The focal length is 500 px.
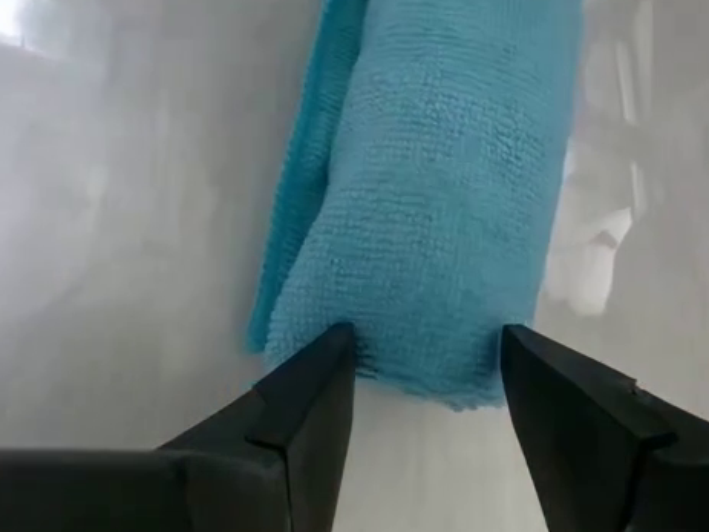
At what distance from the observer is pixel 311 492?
0.070 m

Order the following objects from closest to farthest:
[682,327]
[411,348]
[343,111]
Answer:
[411,348]
[343,111]
[682,327]

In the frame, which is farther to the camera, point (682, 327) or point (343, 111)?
point (682, 327)

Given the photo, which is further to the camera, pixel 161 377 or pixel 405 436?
pixel 405 436

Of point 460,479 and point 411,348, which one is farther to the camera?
point 460,479

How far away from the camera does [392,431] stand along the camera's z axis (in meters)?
0.136

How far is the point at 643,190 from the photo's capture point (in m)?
0.211

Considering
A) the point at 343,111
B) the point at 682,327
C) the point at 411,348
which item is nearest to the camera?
the point at 411,348

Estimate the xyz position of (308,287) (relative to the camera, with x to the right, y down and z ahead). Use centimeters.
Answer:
(-0.9, 0.4, 10.4)

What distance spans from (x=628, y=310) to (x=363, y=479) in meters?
0.131

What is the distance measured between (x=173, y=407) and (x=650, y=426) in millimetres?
94

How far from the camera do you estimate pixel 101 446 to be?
10.5 centimetres

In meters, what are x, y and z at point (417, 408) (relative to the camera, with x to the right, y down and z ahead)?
(0.018, 0.041, 0.141)

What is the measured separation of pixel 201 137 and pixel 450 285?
0.072 m

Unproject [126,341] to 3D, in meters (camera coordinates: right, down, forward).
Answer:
(-0.049, 0.016, 0.110)

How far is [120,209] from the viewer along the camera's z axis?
4.50 inches

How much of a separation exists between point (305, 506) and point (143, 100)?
0.328 feet

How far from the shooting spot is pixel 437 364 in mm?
100

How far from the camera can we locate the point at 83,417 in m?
0.104

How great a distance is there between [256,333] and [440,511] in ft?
0.241

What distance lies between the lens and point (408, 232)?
0.103 meters

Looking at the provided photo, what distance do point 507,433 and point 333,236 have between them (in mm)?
93

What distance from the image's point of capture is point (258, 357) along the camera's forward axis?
0.402 ft
